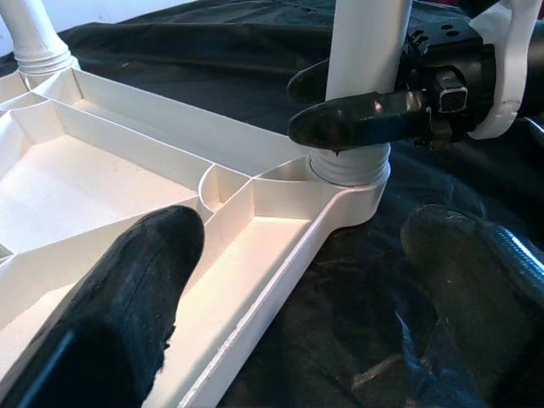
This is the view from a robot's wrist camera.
In terms of distance to the camera, between the point at 494,166 and the point at 449,87 the larger belongs to the point at 494,166.
Seen from the camera, the point at 322,93 lies at a depth of 0.232 m.
The z-distance from the camera to the point at 347,371 is 0.168 m.
The camera sees the point at 323,212 at a depth of 0.204 m.
Along the camera's viewing axis, the point at 521,359 is 0.062 m out.
As the crow flies, the point at 521,359 to the point at 449,87 is 0.132 m.
